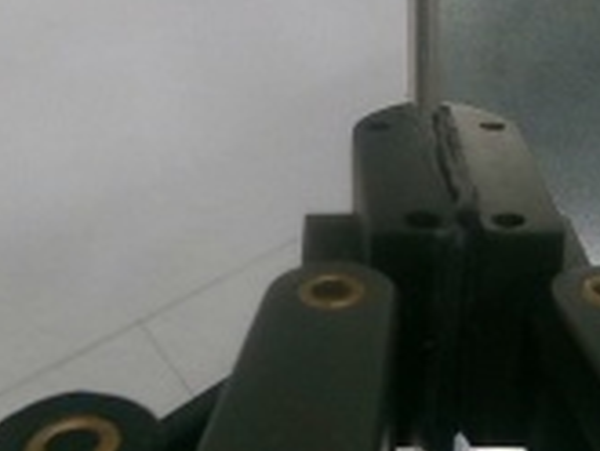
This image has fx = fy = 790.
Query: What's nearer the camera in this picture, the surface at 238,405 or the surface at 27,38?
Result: surface at 238,405
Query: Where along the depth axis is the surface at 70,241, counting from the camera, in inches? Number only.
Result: 9.0
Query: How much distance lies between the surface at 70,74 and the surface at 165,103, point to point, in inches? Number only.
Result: 1.3
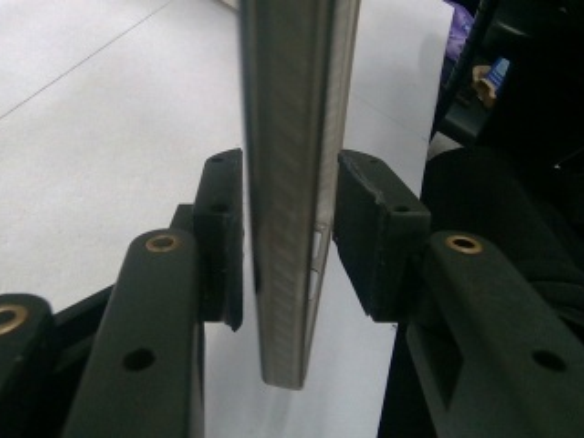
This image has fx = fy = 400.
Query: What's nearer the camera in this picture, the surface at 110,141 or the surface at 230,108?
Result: surface at 110,141
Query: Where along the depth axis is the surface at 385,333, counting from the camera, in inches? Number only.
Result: 7.3
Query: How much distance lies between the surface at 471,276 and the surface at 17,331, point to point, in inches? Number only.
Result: 2.8
